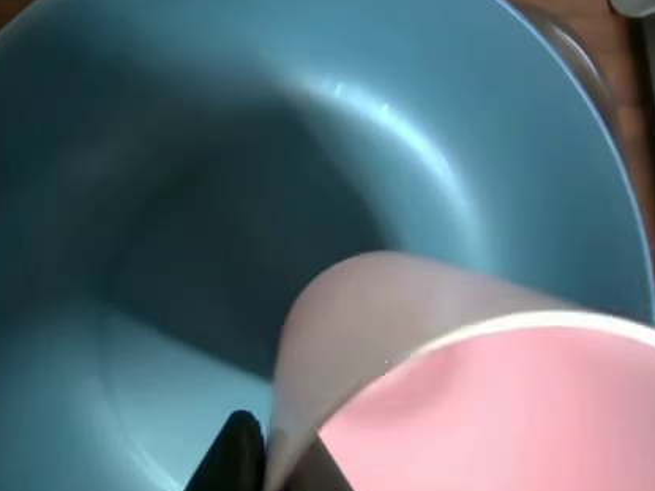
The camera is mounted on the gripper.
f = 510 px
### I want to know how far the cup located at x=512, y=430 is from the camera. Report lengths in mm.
124 mm.

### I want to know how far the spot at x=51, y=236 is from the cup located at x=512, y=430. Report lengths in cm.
12 cm.

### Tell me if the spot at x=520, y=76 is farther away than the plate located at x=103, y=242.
Yep.

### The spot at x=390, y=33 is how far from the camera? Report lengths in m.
0.16 m.

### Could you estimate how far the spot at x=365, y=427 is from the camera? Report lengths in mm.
140 mm.

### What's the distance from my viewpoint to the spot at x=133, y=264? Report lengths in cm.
14 cm.

